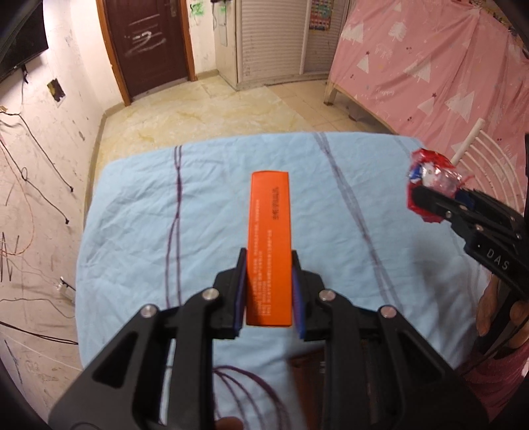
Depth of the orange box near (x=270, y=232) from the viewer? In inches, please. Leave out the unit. 4.3
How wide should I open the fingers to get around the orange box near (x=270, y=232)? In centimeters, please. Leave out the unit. 2.3
